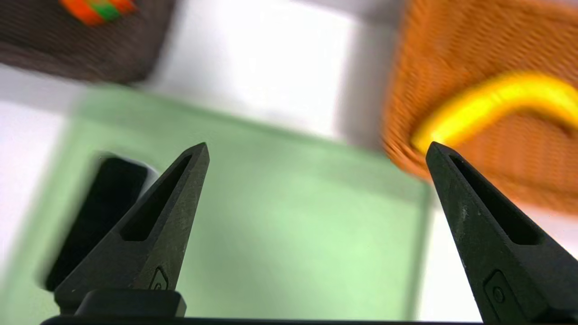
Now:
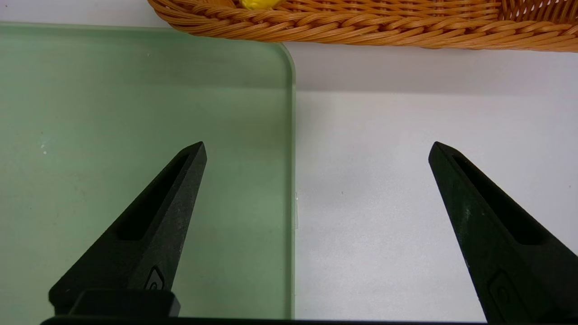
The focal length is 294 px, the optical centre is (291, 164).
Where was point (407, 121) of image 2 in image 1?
hidden
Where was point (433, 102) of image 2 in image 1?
hidden
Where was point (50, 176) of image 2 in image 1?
[229, 231]
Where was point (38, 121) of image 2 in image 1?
[231, 187]
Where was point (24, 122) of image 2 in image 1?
[221, 185]
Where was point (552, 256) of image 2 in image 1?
on the gripper
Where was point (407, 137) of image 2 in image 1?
hidden
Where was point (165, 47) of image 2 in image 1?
[334, 154]
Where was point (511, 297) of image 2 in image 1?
on the gripper
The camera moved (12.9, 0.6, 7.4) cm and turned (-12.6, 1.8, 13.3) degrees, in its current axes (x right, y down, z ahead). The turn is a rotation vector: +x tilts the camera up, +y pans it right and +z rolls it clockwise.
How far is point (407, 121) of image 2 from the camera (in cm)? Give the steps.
Match in image 1: hidden, so can't triangulate
Estimated depth ≈ 25.8 cm
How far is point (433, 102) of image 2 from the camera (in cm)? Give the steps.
Match in image 1: hidden, so can't triangulate
Estimated depth ≈ 26.1 cm
